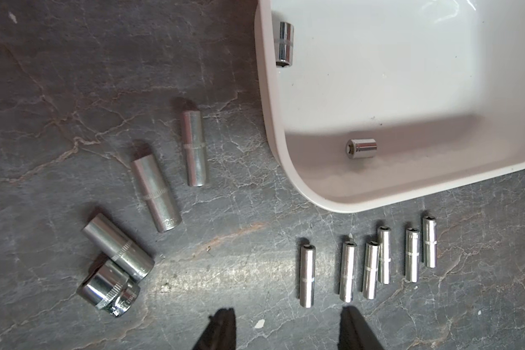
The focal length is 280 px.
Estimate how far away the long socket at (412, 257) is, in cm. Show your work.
Actual size ≈ 4.9 cm
Edges: (412, 227), (412, 282)
Size in the image = 282 - 227 = 55 px
Depth = focal length × actual size / size in the image = 280 × 4.9 / 55 = 24.9 cm
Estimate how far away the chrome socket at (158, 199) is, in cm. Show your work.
Actual size ≈ 4.7 cm
Edges: (141, 157), (171, 228)
Size in the image = √((171 - 141)² + (228 - 157)²) = 77 px
Depth = focal length × actual size / size in the image = 280 × 4.7 / 77 = 17.1 cm
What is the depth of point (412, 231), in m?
0.266
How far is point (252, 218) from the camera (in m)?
0.222
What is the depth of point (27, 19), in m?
0.167
